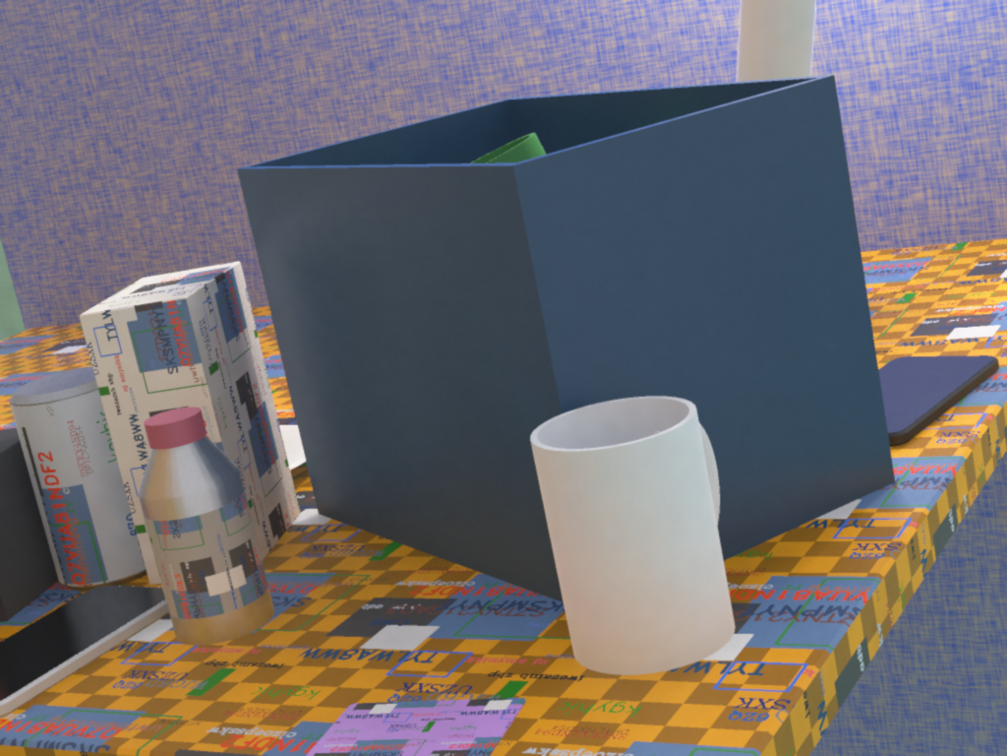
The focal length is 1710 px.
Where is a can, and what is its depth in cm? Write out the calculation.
Position in the image: (77, 480)
Edges: (48, 375), (104, 584)
Size in the image = sqrt((104 - 48)^2 + (584 - 375)^2) = 216 px
Actual size: about 12.8 cm
Depth = focal length * actual size / size in the image = 1710 * 12.8 / 216 = 101.3 cm
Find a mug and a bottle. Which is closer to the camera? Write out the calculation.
Mug: at (635, 534), depth: about 72.9 cm
Bottle: at (202, 533), depth: about 87.1 cm
Depths: 72.9 < 87.1
Answer: mug
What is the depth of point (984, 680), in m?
1.568
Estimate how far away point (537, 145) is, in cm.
97.9
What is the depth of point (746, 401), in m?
0.854
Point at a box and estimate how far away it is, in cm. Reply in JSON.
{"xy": [187, 365], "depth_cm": 95.4}
